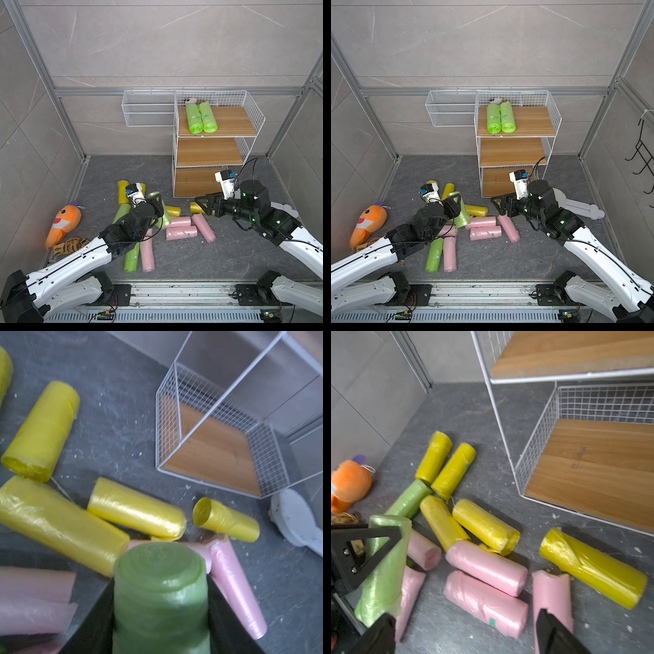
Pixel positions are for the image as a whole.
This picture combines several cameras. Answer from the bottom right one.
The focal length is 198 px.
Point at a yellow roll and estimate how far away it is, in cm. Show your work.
Pixel: (592, 567)
Edges: (584, 582), (601, 551)
Apparent size = √((601 - 584)² + (582 - 551)²) = 35 px
True size ≈ 4.7 cm
Depth = focal length × true size / apparent size = 198 × 4.7 / 35 = 26.6 cm
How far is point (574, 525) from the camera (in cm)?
34.8
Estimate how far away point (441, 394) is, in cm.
70.4
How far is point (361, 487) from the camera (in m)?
0.590
